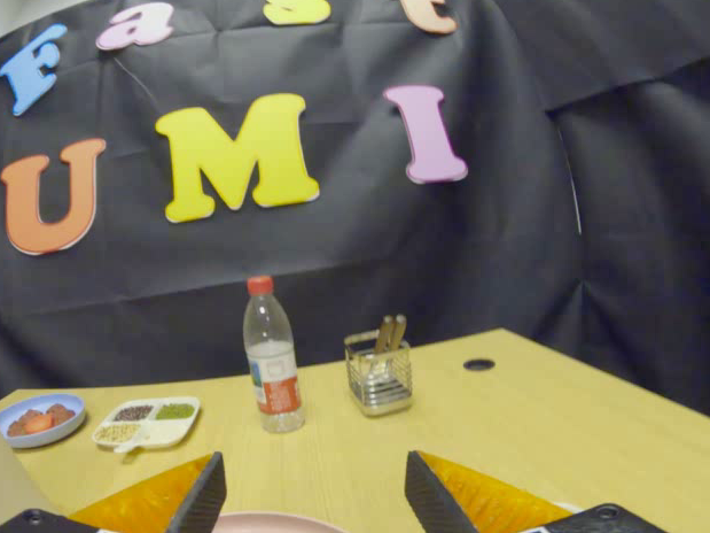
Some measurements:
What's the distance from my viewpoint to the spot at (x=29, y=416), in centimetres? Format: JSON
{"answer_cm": 41.1}
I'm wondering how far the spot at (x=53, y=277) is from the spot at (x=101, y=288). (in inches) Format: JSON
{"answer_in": 5.9}
